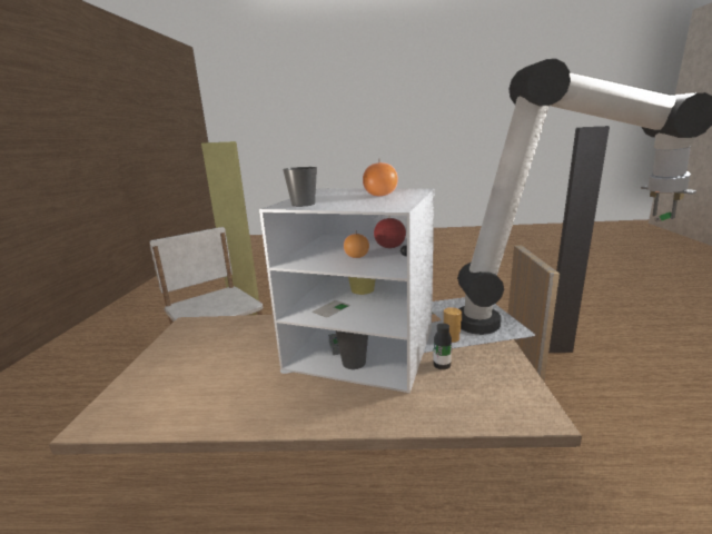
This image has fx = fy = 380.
How far back from the lens is the bottle at 442,347? In meters, please. Digits only.

0.9

How far is the cylinder at 454,322 from me, looking through this camera? In meters, please. Digits only.

1.0

Tell me the distance from the camera to the cup at 302,185. In meters, please. Digits only.

0.8

What distance separates the card at 330,308 from the camera? In meters, please. Digits only.

1.0

Which sits closer to the camera, point 651,414 or point 428,496, in this frame?

point 428,496

Tell me the distance from the viewpoint to point 406,502. In meters, please. Digits only.

1.5

How far does point 553,78 sit from the bottle at 442,347? In meters, please. Digits only.

0.7

please estimate depth for point 553,78
In meters, please. Digits only.

0.9

